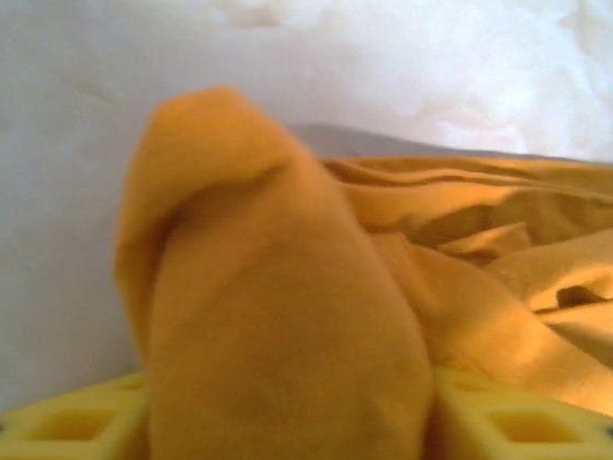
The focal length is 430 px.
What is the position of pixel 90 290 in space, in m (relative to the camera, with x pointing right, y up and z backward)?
(-0.042, -0.012, -0.082)

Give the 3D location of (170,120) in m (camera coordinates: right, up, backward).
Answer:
(-0.025, 0.020, -0.078)

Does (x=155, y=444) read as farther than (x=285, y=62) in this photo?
No

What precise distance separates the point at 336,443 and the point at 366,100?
0.240ft

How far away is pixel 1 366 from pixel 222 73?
70mm

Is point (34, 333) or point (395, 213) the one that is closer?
point (34, 333)

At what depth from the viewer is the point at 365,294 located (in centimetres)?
7.3

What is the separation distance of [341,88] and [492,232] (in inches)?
2.13

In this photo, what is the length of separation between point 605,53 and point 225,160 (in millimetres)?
129

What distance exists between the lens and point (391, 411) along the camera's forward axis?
67 millimetres

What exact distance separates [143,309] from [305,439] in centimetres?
3.8

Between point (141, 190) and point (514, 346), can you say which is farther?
point (514, 346)

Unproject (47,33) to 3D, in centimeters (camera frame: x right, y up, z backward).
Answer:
(-4.6, 3.5, -7.3)

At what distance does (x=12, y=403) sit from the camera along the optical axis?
3.08 inches

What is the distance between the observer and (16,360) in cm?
7.8

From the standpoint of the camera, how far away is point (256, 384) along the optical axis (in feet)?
0.207

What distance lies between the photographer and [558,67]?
0.409 feet

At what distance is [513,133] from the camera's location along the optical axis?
0.121 m

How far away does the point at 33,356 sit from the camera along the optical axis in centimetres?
7.9

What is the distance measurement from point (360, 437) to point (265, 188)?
0.141 ft

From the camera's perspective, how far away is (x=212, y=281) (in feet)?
0.225
